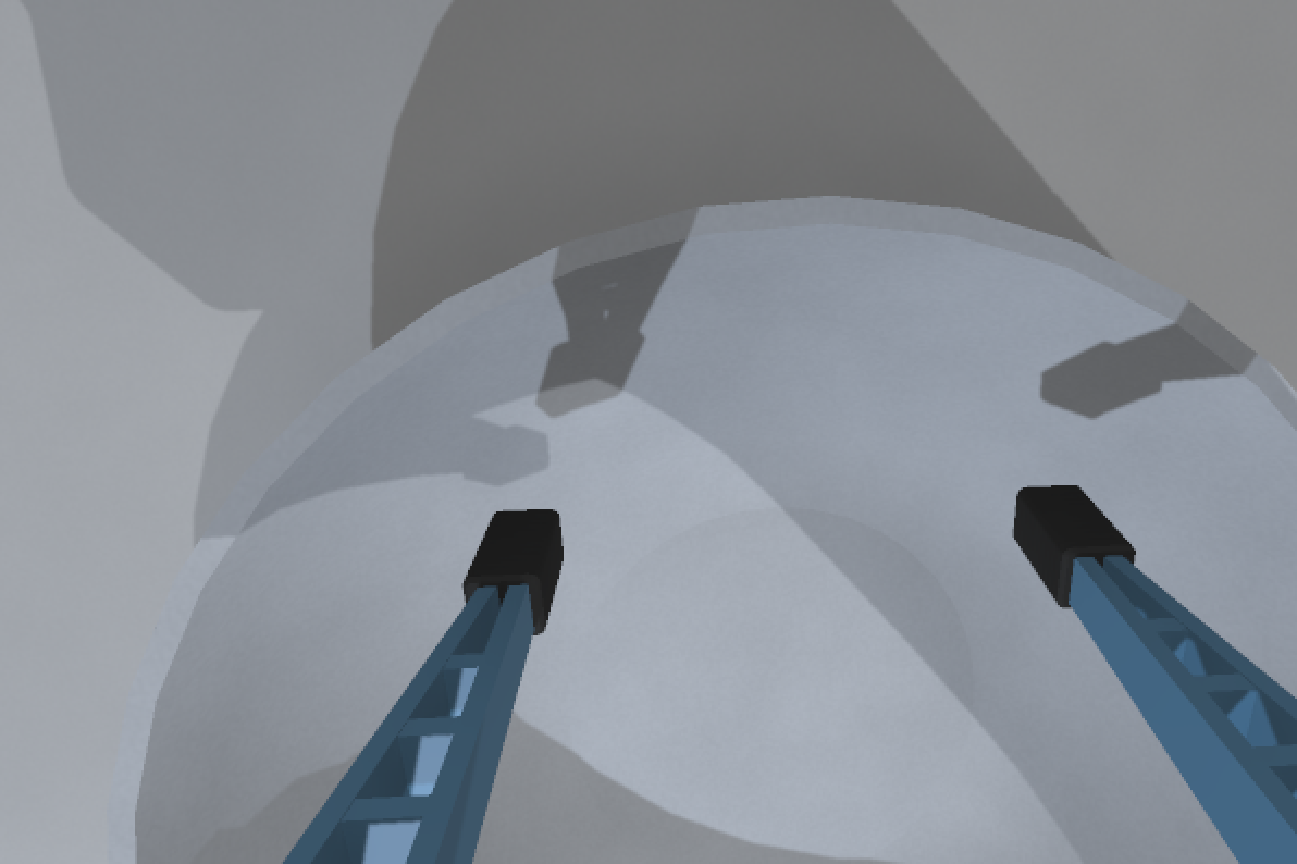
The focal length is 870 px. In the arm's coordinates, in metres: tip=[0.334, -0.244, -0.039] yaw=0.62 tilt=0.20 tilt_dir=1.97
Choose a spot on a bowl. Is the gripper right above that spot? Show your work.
Bowl: at (775, 577)
Where the gripper would land: (764, 468)
Gap right in the picture ≈ 0.001 m
Gap up in the picture ≈ -0.019 m
Picture right, in the arm's axes = (cos(yaw), sin(yaw)) = (cos(0.62), sin(0.62)) = (0.814, 0.581)
Picture up, in the arm's axes = (-sin(yaw), cos(yaw)) = (-0.581, 0.814)
Move = gap right × picture right + gap up × picture up = 0.001 × (0.814, 0.581) + (-0.019) × (-0.581, 0.814) = (0.012, -0.015) m
Target = tip + move = (0.334, -0.244) + (0.012, -0.015) = (0.346, -0.259) m
Distance to move = √(0.012² + (-0.015)²) = 0.019 m
Lined up (within 0.02 m)? 0.019 < 0.02, so yes
